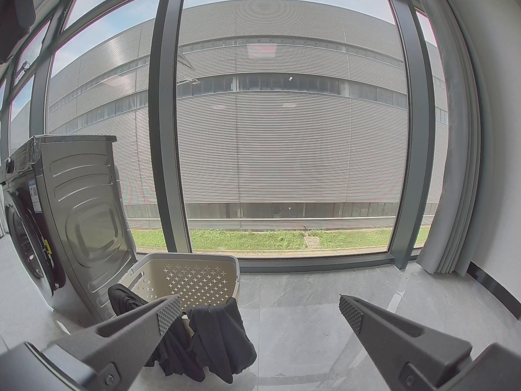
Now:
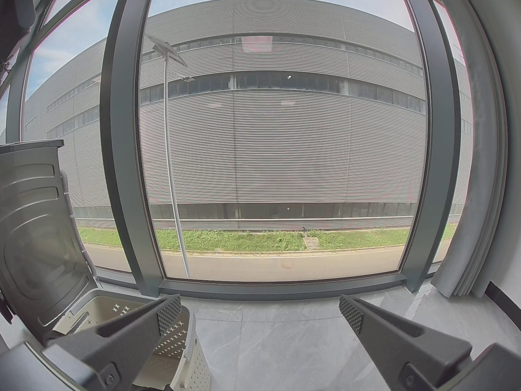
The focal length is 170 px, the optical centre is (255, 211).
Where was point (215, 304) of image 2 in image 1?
hidden
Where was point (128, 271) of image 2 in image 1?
hidden
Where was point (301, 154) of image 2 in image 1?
[305, 155]
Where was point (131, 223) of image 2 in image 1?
[171, 206]
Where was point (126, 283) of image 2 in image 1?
hidden
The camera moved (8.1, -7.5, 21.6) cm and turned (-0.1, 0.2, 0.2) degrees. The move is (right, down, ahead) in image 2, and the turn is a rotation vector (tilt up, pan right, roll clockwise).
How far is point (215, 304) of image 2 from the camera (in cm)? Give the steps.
Same point in image 1: hidden, so can't triangulate
Depth ~ 77.9 cm
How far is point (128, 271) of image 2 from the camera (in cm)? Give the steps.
Same point in image 1: hidden, so can't triangulate
Depth ~ 89.0 cm
